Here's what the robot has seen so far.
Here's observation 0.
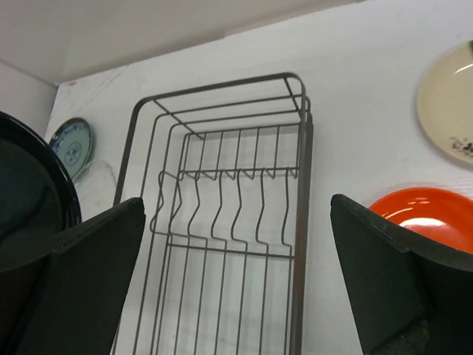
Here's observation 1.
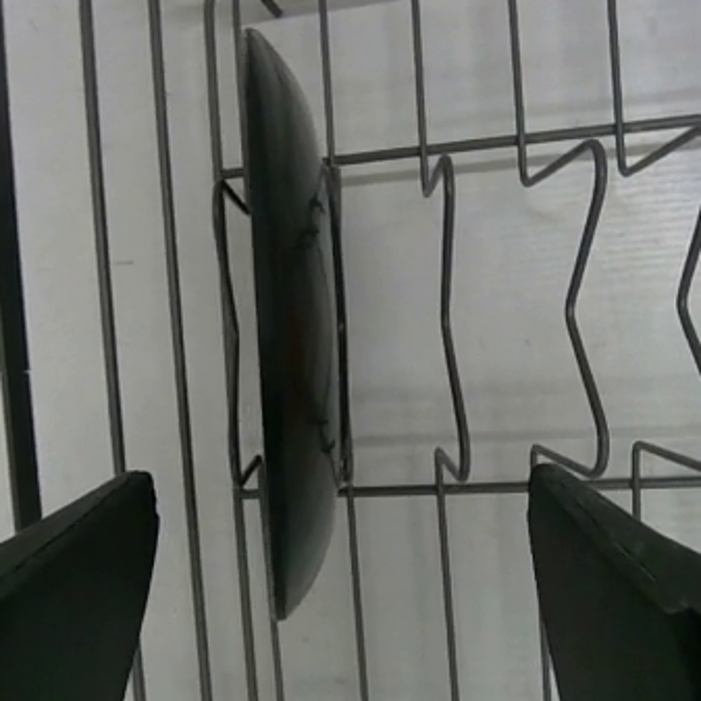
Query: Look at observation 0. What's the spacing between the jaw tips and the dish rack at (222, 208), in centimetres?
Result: 32.3
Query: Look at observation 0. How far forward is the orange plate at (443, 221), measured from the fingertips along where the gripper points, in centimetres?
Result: 8.3
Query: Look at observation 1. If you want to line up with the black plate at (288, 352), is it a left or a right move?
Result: left
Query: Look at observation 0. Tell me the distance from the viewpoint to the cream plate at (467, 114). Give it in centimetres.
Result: 34.9
